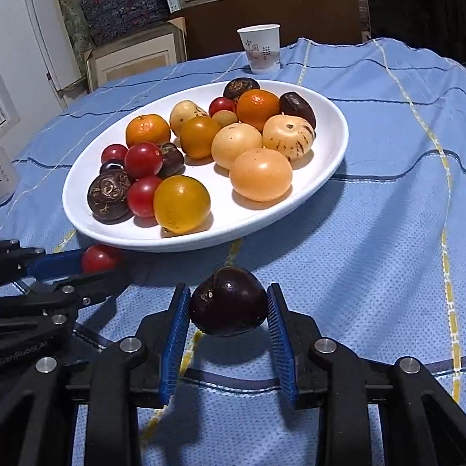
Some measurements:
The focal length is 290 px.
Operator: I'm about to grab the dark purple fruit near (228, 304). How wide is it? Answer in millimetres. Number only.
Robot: 32
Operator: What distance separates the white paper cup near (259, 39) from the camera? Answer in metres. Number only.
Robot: 0.402
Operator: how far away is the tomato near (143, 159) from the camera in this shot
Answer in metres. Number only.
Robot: 0.203
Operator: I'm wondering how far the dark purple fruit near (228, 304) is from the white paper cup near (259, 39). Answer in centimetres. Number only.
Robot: 44.3
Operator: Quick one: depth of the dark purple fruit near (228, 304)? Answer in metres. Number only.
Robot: 0.108
